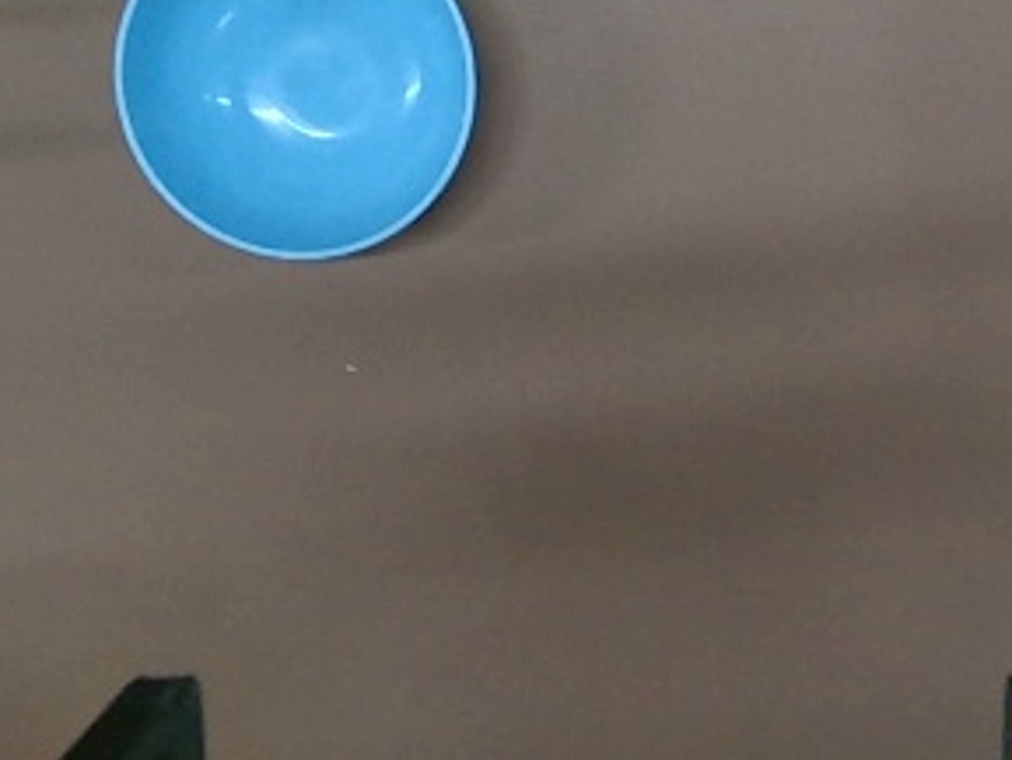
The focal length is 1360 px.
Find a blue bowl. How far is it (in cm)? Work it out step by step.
Location: (288, 47)
Edges: (117, 78), (474, 78)
Span in pixels = 474 - 117 = 357 px
Actual span ≈ 13.4 cm
Distance = focal length * actual span / span in pixels = 1360 * 13.4 / 357 = 51.0 cm
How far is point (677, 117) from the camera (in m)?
0.558
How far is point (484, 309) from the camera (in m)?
0.569
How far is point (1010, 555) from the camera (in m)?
0.587
